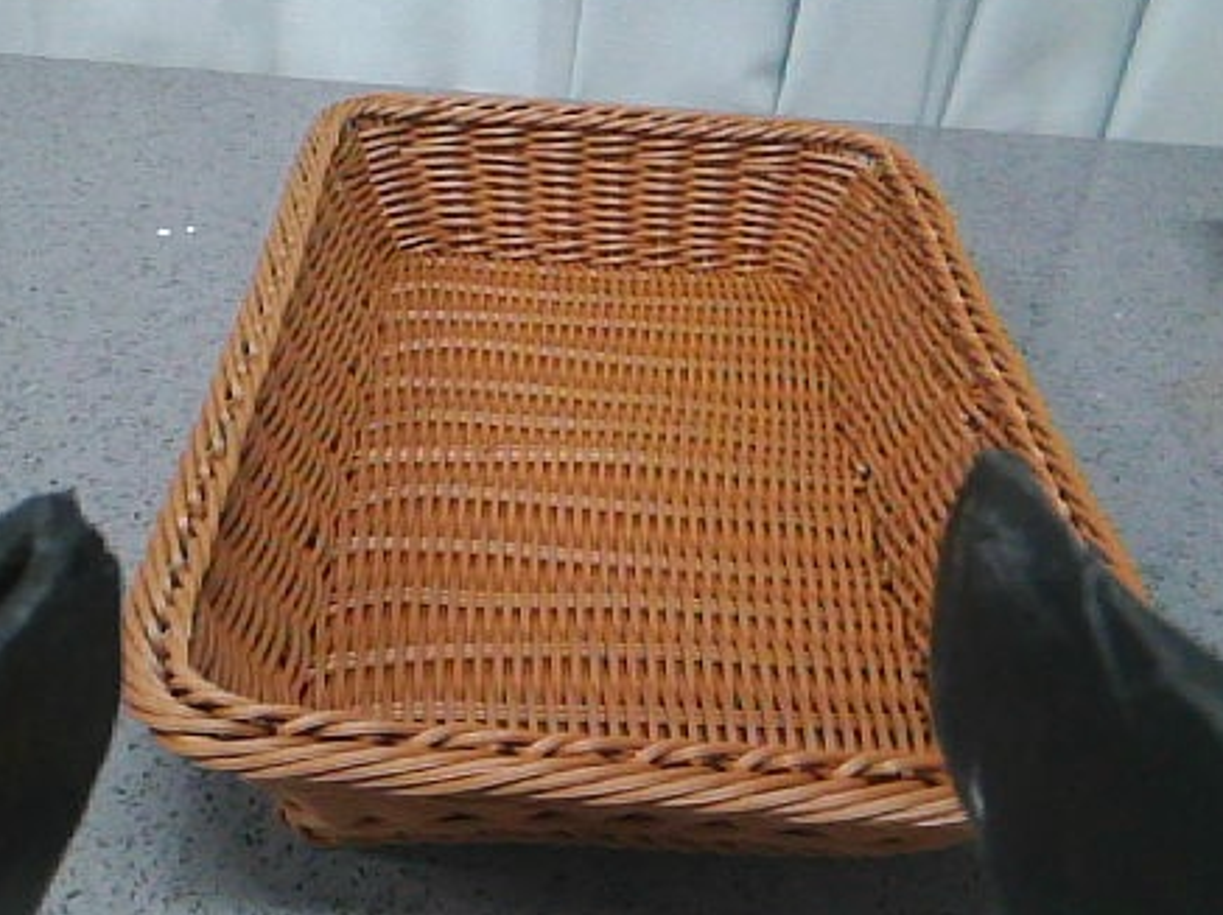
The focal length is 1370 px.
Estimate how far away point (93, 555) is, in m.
0.097
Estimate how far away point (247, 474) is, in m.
0.365
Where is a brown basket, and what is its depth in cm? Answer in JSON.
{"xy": [600, 415], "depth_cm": 48.0}
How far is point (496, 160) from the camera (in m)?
0.559
